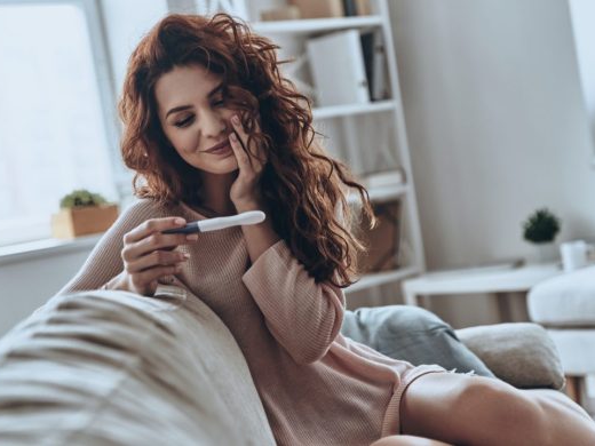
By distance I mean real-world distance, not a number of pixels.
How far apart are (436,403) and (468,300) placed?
2.81 meters

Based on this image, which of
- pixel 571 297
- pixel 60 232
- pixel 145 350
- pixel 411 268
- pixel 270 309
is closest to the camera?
pixel 145 350

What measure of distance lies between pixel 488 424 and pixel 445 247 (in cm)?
308

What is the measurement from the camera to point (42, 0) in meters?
3.85

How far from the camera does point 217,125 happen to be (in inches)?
63.6

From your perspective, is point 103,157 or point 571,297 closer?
point 571,297

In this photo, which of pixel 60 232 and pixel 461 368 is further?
pixel 60 232

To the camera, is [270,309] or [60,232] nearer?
[270,309]

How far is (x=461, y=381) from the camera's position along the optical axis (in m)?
1.49

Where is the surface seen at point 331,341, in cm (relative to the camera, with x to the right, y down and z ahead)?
(5, 18, 156)

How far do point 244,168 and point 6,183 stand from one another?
2.32m

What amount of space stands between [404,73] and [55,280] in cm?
185

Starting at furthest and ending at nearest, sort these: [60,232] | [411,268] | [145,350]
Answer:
[411,268], [60,232], [145,350]

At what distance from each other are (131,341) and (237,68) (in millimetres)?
882

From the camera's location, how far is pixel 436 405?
1512 mm

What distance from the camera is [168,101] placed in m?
1.64

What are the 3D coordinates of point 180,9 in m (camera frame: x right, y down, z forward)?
(-0.43, -0.78, 3.76)

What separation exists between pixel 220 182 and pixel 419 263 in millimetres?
2642

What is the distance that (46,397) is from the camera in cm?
67

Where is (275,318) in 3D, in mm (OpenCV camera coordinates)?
(-34, 144, 1537)

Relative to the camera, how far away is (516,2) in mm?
4012

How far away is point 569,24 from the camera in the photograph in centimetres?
385

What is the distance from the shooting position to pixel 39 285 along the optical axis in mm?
3420
